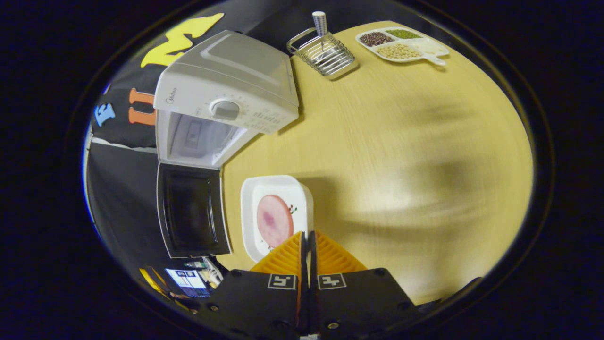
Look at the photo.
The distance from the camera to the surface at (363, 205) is 7.1 inches.
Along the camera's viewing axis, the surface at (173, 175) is 14.0 inches out.
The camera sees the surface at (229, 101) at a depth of 6.6 inches.
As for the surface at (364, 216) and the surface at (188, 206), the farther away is the surface at (188, 206).
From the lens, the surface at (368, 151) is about 7.2 inches away.
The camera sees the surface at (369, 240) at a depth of 6.5 inches.
